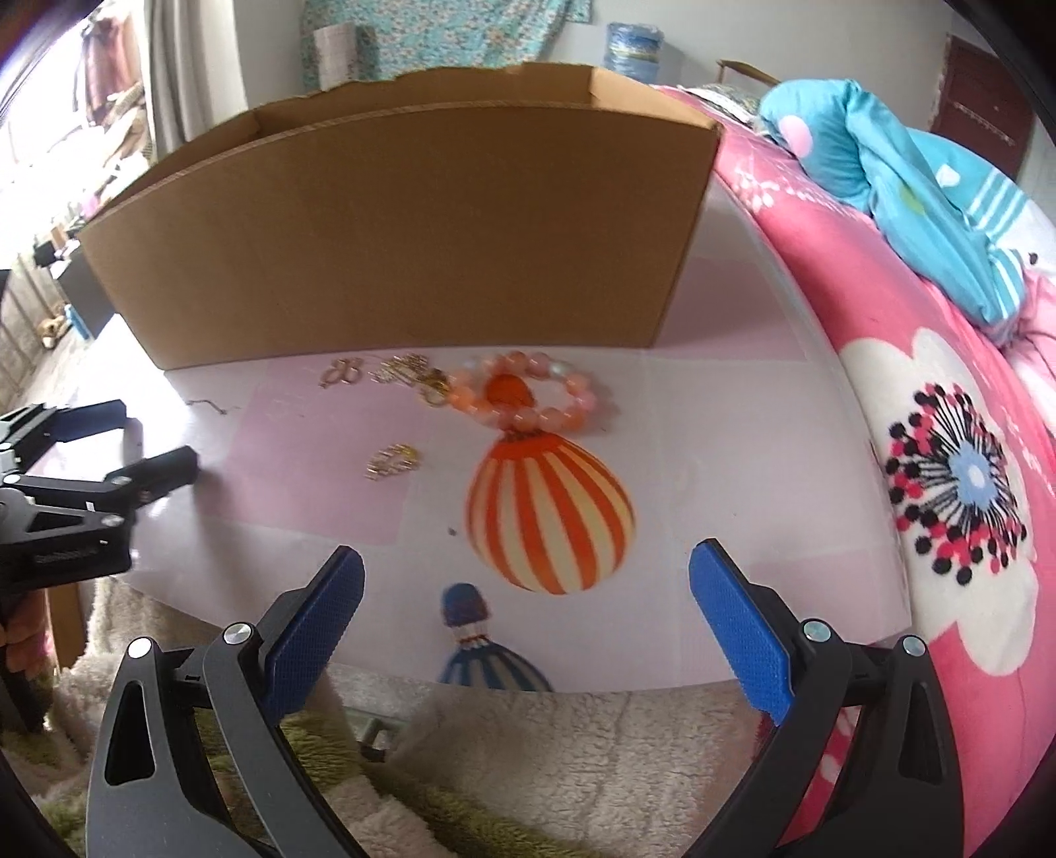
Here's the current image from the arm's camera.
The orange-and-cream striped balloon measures 2.4 inches across.
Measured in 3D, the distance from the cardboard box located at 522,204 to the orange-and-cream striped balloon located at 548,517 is 4.2 inches.
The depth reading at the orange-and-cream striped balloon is 5.5 inches.
